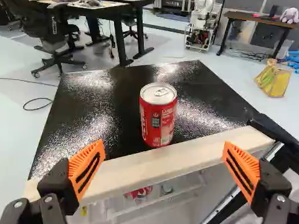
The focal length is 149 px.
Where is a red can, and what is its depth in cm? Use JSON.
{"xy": [157, 115], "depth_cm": 21.4}
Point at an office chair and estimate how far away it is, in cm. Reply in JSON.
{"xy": [51, 32], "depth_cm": 148.3}
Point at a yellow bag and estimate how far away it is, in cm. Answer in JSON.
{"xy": [274, 80], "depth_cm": 174.6}
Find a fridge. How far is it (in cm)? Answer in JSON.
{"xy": [129, 174], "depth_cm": 23.6}
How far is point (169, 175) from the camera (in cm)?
24.1
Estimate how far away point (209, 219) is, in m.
0.655
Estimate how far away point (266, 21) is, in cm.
223.2
